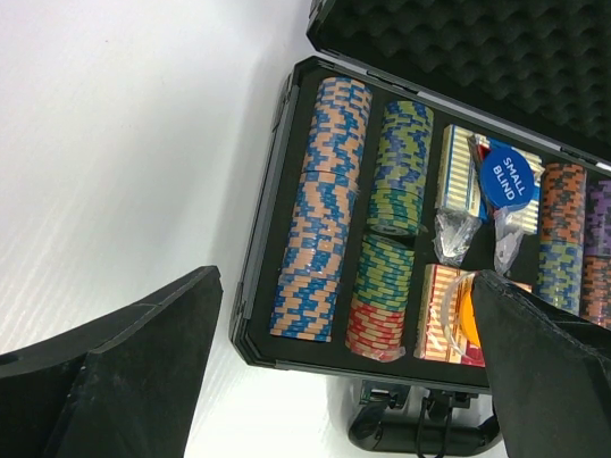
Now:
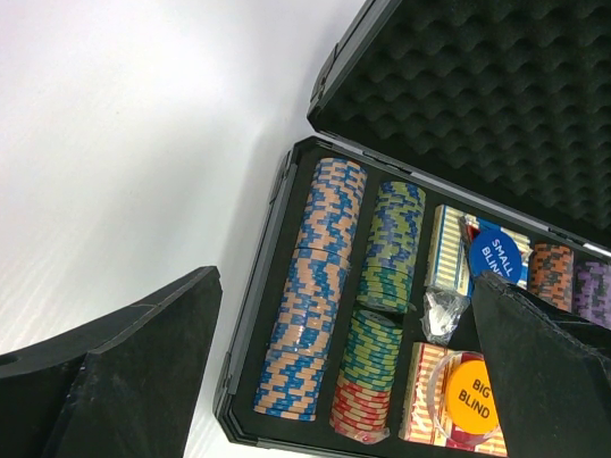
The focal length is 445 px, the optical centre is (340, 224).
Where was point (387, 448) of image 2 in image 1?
[403, 366]
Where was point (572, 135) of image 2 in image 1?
[588, 40]
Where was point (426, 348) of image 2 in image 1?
[439, 269]
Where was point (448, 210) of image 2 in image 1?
[456, 130]
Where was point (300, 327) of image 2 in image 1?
[311, 250]
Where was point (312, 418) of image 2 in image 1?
[328, 339]
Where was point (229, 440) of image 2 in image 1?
[248, 363]
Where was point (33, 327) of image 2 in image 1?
[43, 264]
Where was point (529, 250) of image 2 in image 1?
[541, 169]
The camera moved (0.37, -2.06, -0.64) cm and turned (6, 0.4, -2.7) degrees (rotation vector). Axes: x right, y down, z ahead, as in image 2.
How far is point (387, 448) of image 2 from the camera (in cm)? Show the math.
In image 1: (403, 366)
Lens distortion: small
Corrected for the turn = (403, 366) rotated by (-6, -0.4, 2.7) degrees = (394, 422)
Disparity in y = 422 − 448 = -26 px
Pixels from centre = 422 − 224 = 198 px
Depth = (focal length × move down − pixels from centre × move ahead) ÷ disparity = (445 × (-2.06) − 198 × (-0.64)) ÷ (-26) = (-916.7 − (-126.72)) ÷ (-26) = -789.98 ÷ (-26) = 30.4 cm
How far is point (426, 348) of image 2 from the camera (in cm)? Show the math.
In image 1: (439, 269)
Lens distortion: small
Corrected for the turn = (439, 269) rotated by (-6, -0.4, 2.7) degrees = (434, 321)
Disparity in y = 321 − 348 = -27 px
Pixels from centre = 321 − 224 = 97 px
Depth = (focal length × move down − pixels from centre × move ahead) ÷ disparity = (445 × (-2.06) − 97 × (-0.64)) ÷ (-27) = (-916.7 − (-62.08)) ÷ (-27) = -854.62 ÷ (-27) = 31.7 cm
